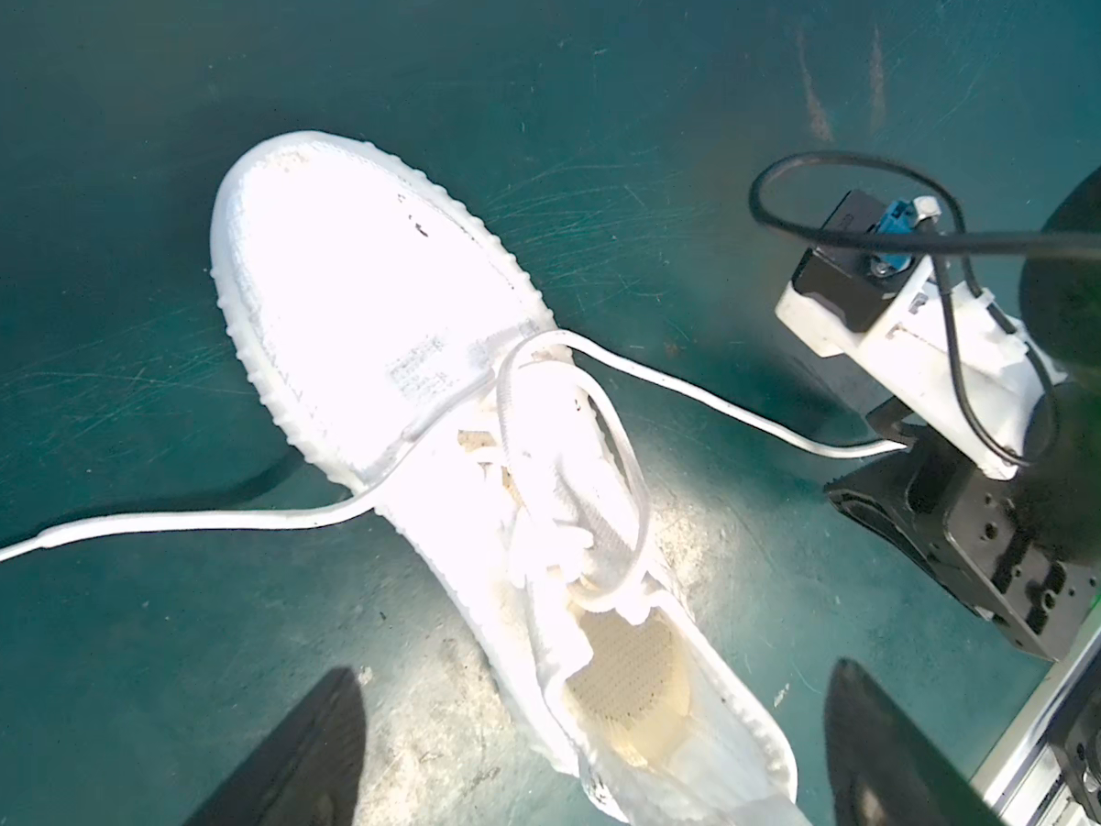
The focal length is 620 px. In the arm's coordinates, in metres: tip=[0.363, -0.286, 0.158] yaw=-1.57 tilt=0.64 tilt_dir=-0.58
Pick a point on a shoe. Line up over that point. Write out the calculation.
Shoe: at (393, 331)
Where the gripper would land: (462, 526)
Error right in the image ≈ -0.019 m
Error up in the image ≈ 0.055 m
Image right, in the arm's axes = (cos(yaw), sin(yaw)) = (cos(-1.57), sin(-1.57)) = (0.001, -1.000)
Image up, in the arm's axes = (-sin(yaw), cos(yaw)) = (1.000, 0.001)
Move = error right × image right + error up × image up = -0.019 × (0.001, -1.000) + 0.055 × (1.000, 0.001) = (0.055, 0.019) m
Target = tip + move = (0.363, -0.286) + (0.055, 0.019) = (0.418, -0.267) m
Distance to move = √(0.055² + 0.019²) = 0.058 m
Lined up before moving (within 0.02 m)? 0.058 ≥ 0.02, so no
